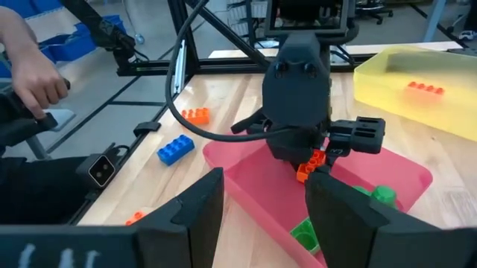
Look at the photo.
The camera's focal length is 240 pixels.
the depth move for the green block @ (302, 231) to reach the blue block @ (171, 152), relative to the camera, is farther
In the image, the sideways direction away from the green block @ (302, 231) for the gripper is left.
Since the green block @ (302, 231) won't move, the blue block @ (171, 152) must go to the right in the image to meet it.
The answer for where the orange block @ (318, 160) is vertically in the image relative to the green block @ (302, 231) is up.
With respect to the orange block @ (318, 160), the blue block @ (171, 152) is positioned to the left in the frame.
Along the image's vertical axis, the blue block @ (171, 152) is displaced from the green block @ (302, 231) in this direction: up.
